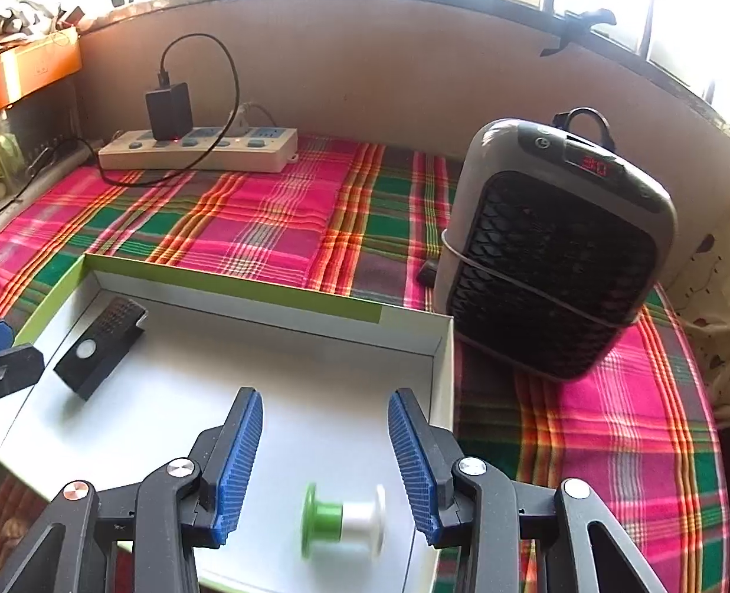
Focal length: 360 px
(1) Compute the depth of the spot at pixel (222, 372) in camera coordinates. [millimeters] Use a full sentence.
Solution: The spot at pixel (222, 372) appears at a camera distance of 185mm.
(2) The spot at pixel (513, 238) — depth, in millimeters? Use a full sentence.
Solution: Along the camera's viewing axis, the spot at pixel (513, 238) is 159mm out.
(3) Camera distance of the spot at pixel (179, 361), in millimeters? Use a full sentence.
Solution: Measured from the camera, the spot at pixel (179, 361) is 185mm away.
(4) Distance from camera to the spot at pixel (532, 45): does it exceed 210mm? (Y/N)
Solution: Y
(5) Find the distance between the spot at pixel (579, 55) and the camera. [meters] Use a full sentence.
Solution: The camera sees the spot at pixel (579, 55) at a depth of 0.299m.
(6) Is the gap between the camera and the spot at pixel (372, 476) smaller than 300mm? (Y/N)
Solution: Y
